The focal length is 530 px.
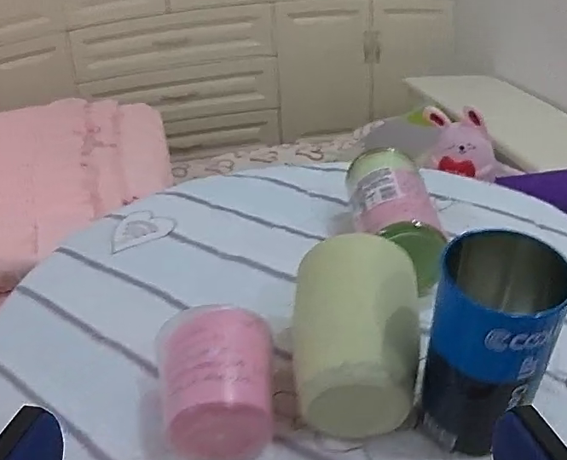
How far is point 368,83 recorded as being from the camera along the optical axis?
215.4cm

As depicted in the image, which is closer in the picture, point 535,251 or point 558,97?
point 535,251

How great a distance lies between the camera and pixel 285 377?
0.320 metres

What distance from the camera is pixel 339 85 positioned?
213.8 centimetres

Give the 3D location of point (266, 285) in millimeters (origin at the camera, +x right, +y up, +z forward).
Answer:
(-13, -43, 402)

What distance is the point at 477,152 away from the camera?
2.463ft

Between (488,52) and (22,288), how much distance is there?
1.958 m

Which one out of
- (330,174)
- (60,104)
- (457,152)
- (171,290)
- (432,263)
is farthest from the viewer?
(60,104)

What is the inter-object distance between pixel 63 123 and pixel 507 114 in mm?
1292

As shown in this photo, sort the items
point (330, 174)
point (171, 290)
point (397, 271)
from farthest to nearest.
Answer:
point (330, 174), point (171, 290), point (397, 271)

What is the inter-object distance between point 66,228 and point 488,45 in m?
1.713

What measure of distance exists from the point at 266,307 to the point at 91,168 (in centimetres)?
87.5

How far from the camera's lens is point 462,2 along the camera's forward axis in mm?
1991

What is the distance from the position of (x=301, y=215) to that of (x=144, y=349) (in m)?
0.208

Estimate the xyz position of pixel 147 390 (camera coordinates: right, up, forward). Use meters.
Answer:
(-0.085, -0.100, 0.313)

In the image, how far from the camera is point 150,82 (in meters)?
1.971

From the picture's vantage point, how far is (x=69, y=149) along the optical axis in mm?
1190

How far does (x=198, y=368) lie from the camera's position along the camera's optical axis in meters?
0.258

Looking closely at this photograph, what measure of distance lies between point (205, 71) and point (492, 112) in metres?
1.102

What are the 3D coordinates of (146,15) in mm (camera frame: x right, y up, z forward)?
(-517, 823, 1846)

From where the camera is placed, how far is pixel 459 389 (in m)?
0.237

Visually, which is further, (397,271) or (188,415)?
(397,271)
